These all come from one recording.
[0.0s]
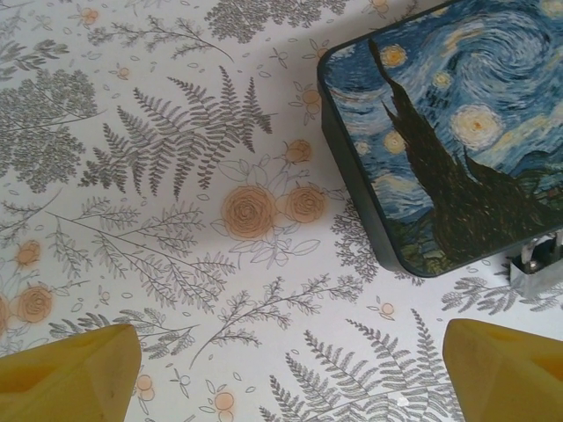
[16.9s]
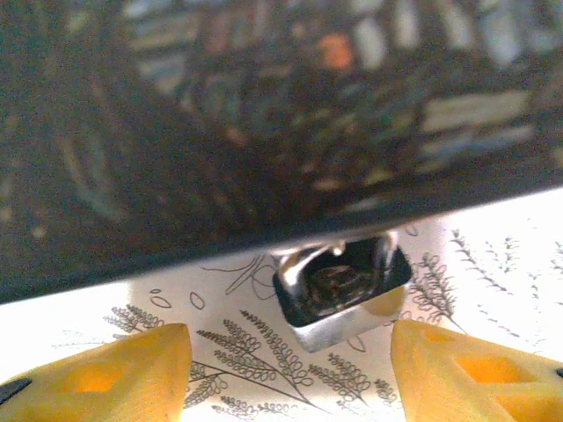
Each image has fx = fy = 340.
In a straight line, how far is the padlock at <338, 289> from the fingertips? 0.025 m
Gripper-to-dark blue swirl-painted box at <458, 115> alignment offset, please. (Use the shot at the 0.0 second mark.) 0.084 m to the right, 0.041 m up
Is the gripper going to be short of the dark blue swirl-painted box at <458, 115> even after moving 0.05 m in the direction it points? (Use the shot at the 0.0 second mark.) yep
